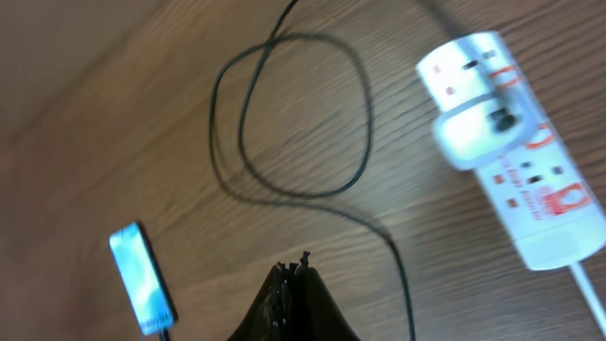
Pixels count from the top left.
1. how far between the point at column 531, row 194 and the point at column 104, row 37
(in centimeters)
around 55.5 cm
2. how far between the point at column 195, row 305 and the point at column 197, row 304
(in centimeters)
around 0.4 cm
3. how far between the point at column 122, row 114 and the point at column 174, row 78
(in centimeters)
around 11.3 cm
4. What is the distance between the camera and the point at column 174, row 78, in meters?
around 0.418 m
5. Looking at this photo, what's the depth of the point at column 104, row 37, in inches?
around 17.5 in
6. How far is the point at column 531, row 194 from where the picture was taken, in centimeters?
around 24.8 cm
